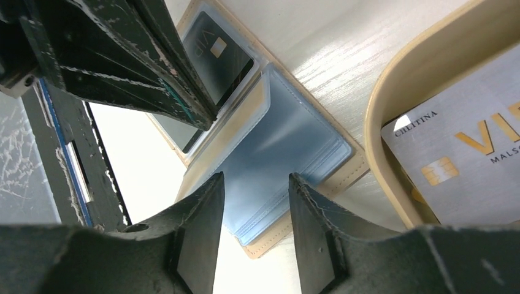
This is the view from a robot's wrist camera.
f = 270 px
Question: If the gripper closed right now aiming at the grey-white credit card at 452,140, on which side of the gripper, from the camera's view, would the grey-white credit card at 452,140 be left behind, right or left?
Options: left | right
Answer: right

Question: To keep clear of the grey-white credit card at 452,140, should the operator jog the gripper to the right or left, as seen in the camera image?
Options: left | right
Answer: left

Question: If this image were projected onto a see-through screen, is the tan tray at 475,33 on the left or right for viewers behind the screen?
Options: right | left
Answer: left

